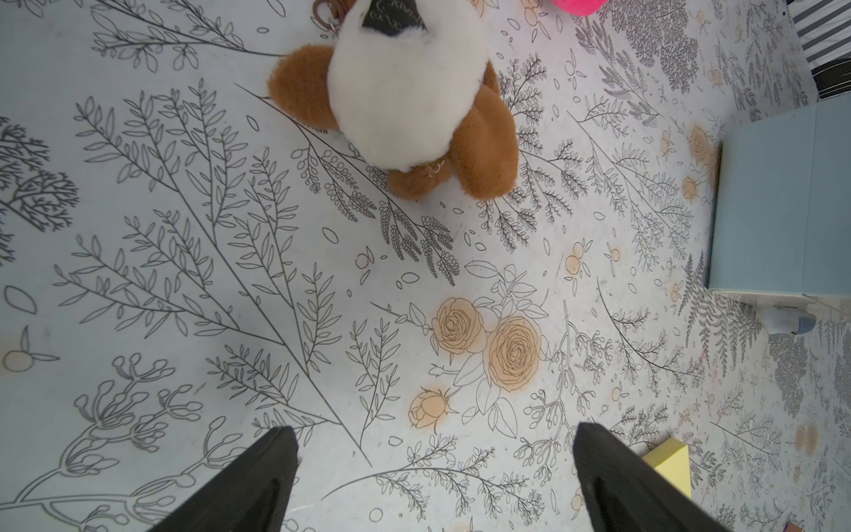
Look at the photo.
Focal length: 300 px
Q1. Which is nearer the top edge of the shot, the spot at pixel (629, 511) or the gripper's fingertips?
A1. the gripper's fingertips

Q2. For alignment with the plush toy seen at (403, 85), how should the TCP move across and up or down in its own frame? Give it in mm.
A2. left by 9 mm and up by 94 mm

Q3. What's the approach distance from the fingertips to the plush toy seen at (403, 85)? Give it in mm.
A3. 56 mm

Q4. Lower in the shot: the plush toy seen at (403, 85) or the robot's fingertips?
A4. the robot's fingertips

